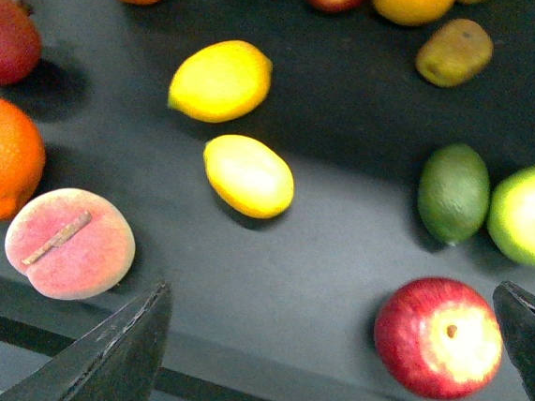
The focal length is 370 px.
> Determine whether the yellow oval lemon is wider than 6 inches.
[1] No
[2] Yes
1
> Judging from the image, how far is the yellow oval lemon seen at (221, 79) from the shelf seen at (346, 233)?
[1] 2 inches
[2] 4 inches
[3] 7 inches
3
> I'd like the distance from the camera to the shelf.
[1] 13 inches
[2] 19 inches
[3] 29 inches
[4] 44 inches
1
